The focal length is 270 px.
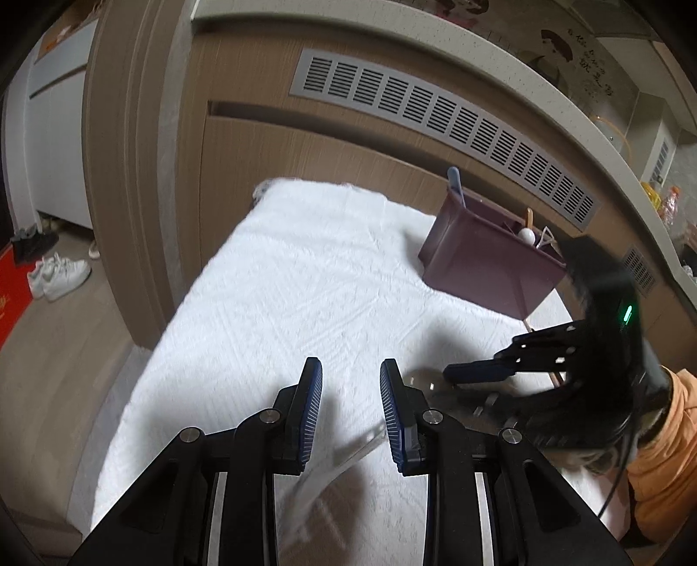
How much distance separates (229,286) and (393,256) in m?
0.19

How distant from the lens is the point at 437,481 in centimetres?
5.2

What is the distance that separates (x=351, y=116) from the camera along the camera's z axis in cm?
32.3

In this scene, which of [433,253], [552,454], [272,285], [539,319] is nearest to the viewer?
[552,454]

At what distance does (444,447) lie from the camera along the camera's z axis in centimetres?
6.3

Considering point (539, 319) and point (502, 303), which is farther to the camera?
point (539, 319)

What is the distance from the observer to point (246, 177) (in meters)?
0.40

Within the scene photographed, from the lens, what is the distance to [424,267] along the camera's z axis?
324mm

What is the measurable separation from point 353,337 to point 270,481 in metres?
0.16

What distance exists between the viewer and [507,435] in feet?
0.21

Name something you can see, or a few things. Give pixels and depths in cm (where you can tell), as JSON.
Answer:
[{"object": "purple utensil caddy", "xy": [484, 257], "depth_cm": 25.9}, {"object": "orange sleeve", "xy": [662, 456]}, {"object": "grey vent", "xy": [440, 113], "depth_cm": 30.4}, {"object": "towel", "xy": [283, 278], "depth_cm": 23.9}]

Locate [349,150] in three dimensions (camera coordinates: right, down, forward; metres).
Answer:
(0.000, -0.215, 0.361)

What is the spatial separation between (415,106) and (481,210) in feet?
0.58

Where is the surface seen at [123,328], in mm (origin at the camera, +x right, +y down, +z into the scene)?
(-630, 96, 547)

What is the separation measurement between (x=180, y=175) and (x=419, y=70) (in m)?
0.44

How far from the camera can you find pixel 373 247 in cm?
32.0

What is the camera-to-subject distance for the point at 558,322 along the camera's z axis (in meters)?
0.36

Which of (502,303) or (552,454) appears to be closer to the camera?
(552,454)
